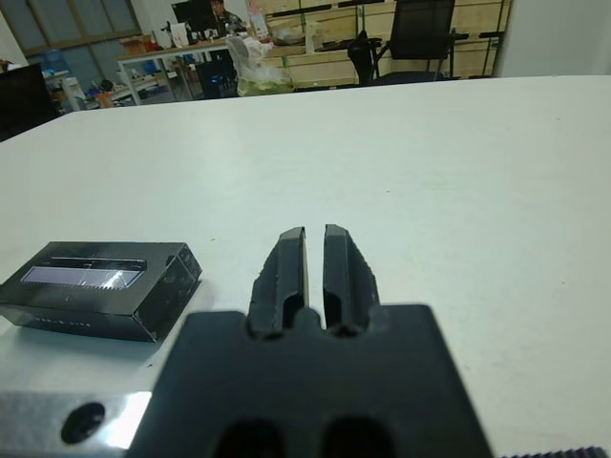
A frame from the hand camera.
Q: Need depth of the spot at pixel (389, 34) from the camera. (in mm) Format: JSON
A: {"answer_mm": 2143}
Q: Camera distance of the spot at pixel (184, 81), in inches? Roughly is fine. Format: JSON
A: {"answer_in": 136}
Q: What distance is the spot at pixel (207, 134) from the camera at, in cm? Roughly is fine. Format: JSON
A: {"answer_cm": 45}
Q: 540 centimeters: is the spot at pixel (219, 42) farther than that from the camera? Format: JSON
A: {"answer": false}
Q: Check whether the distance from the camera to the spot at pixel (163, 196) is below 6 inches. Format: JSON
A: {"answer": false}
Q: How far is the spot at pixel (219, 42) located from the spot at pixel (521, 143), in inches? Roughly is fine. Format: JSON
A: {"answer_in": 131}
